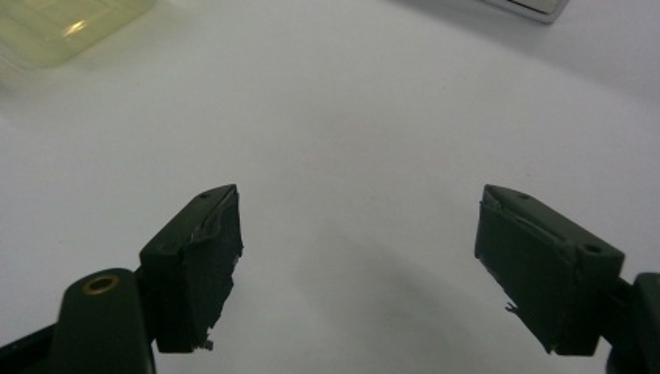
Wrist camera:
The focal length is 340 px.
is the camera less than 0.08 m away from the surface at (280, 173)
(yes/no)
no
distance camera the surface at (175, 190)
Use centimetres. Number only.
15.1
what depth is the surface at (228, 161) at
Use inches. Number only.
6.3
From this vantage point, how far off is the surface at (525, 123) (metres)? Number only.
0.177
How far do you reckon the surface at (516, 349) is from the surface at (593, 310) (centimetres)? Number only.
7.0
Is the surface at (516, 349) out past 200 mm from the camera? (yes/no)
no
